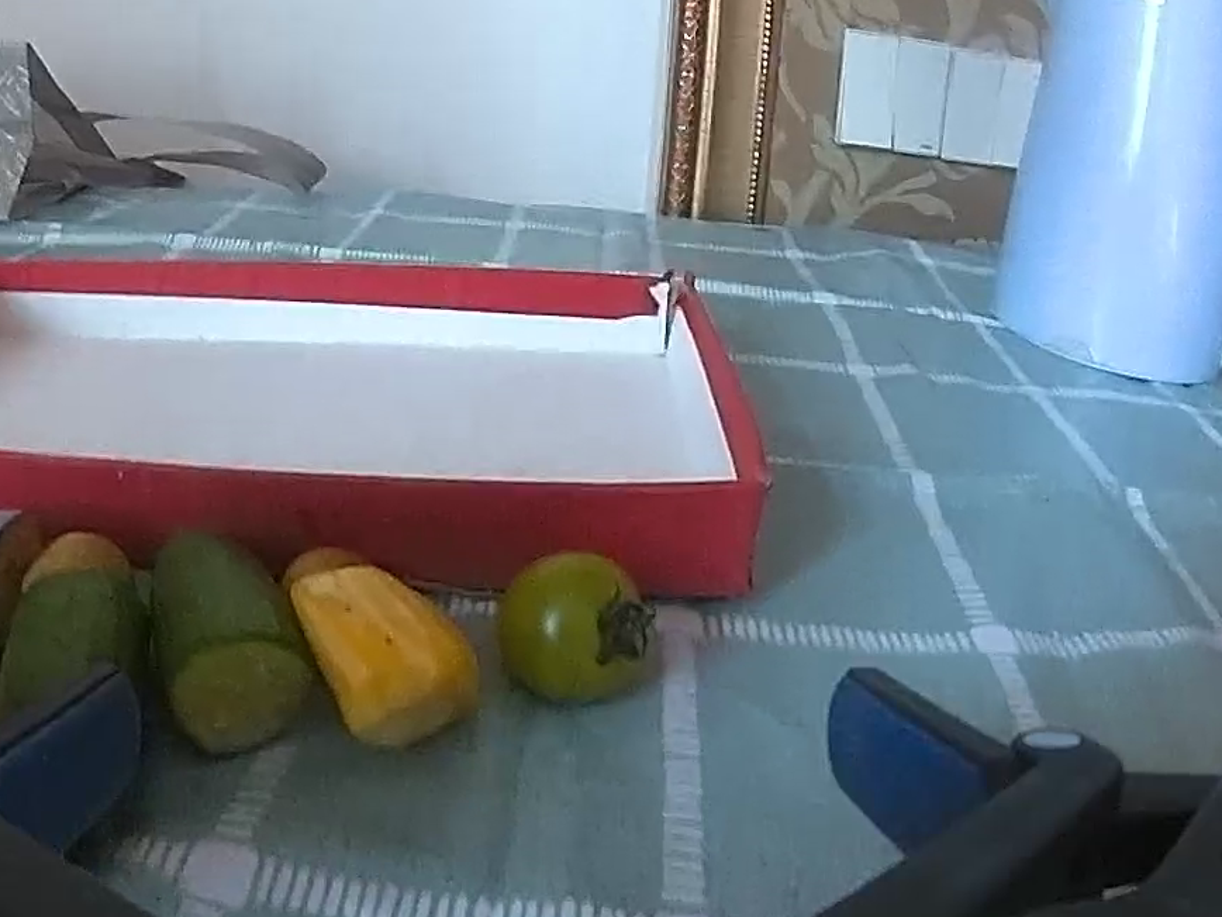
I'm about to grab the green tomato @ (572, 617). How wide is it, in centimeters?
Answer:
Probably around 3.5 centimeters.
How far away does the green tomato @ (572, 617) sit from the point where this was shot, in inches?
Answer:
9.1 inches, roughly.
